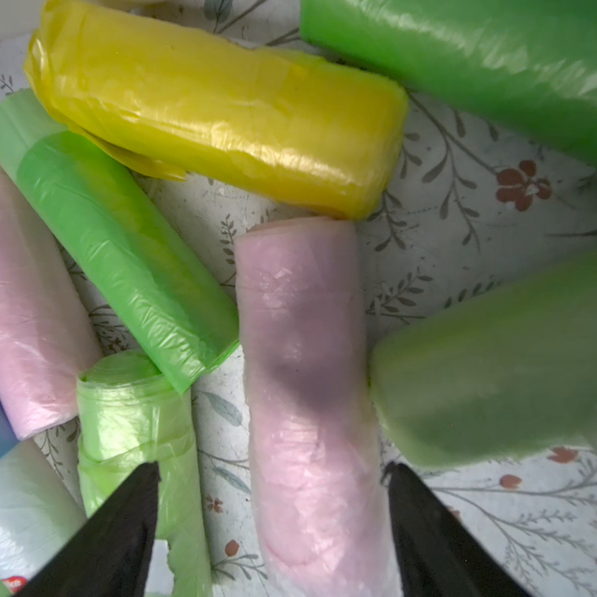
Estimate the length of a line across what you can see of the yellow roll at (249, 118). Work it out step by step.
True size: about 14.6 cm
Edges: (24, 67), (398, 153)
Size in pixels = sqrt((398 - 24)^2 + (153 - 67)^2) = 384 px
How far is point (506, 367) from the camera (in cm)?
10.5
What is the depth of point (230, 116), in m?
0.119
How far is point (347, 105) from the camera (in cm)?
11.0
